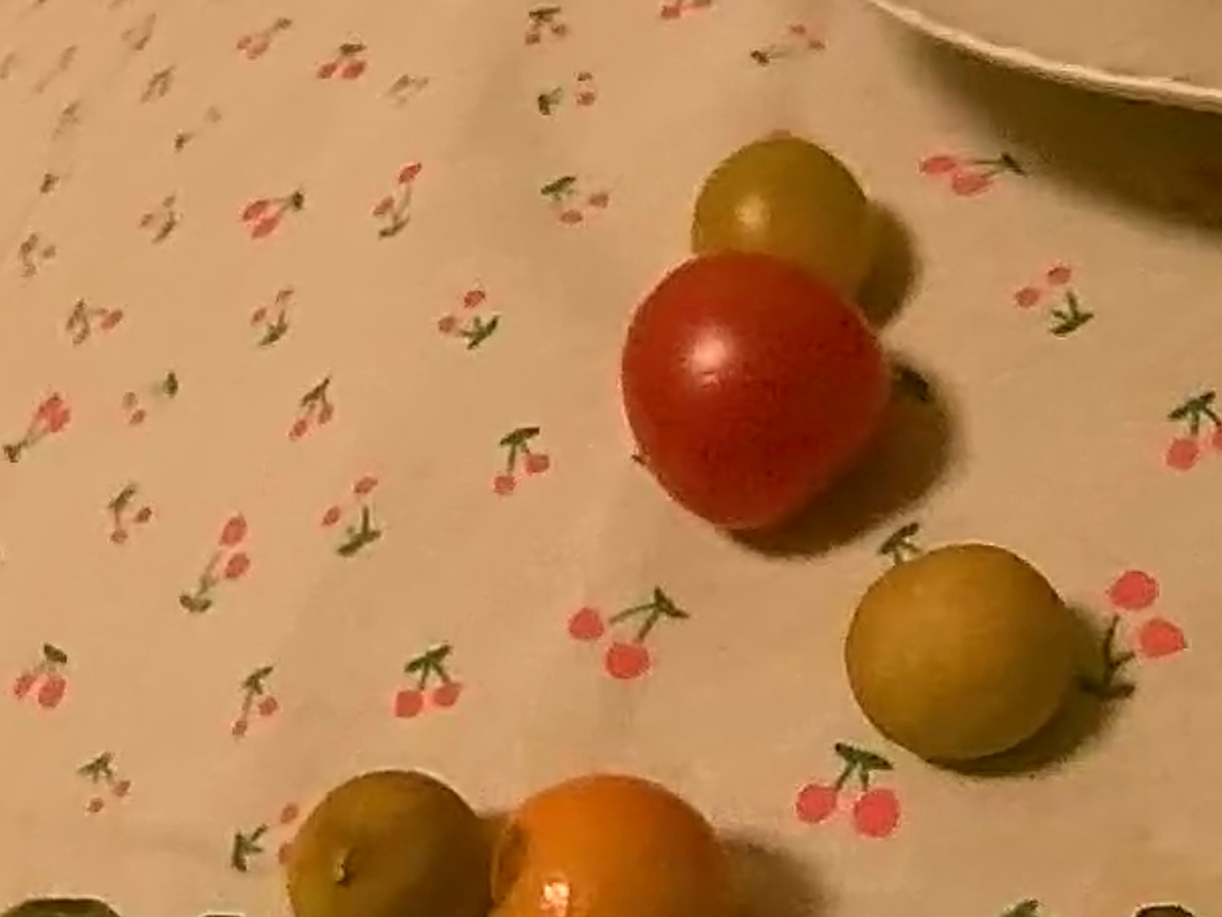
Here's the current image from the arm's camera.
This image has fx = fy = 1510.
Sweeping across the image from its left edge, which of the yellow-brown fruit at (388,869) or the brown fruit at (958,647) would the gripper draw level with first? the yellow-brown fruit
Suppose the brown fruit at (958,647) and the red tomato at (752,384) swapped spots. In the image, which side of the brown fruit at (958,647) would the red tomato at (752,384) then be on: left or right? right
Which direction word would mislead someone about where the yellow-green fruit at (786,213) is relative to the yellow-brown fruit at (388,869), right or left? left
